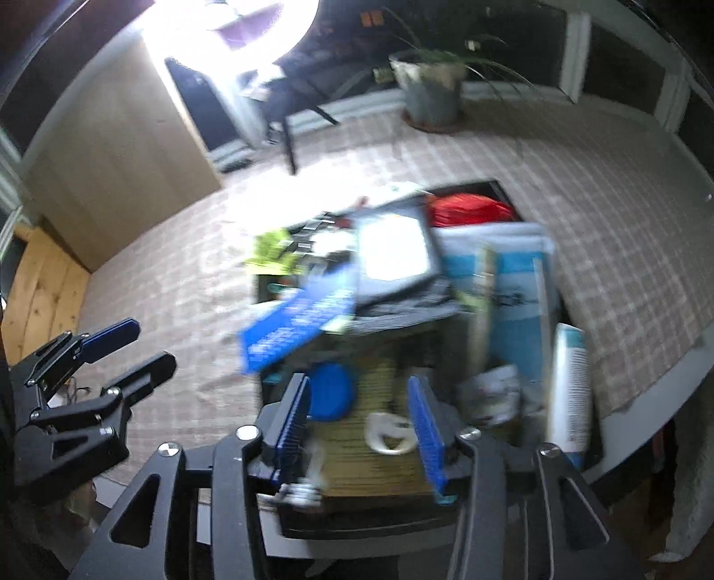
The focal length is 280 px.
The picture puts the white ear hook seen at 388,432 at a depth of 0.18 metres.
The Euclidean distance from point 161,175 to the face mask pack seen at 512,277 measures 0.62 metres.
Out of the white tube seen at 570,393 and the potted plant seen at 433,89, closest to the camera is the white tube.
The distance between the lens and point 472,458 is 0.06 metres.
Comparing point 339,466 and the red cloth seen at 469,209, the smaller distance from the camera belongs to point 339,466.
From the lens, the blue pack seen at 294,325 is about 0.22 metres away.
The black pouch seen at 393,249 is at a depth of 0.21 metres.
